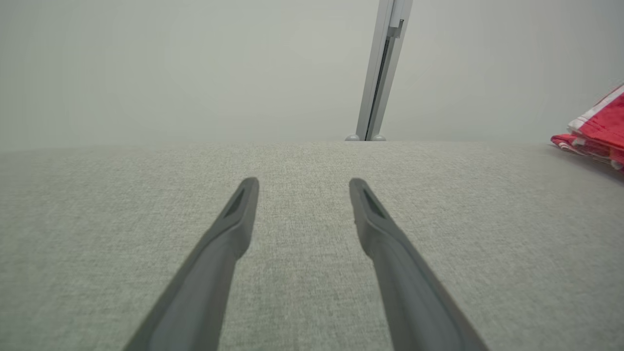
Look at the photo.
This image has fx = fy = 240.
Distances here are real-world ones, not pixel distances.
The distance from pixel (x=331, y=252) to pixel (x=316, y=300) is 3.1 centimeters.
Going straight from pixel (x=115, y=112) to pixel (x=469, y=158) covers 68.2 centimeters.
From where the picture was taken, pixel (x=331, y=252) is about 14.5 centimeters away.
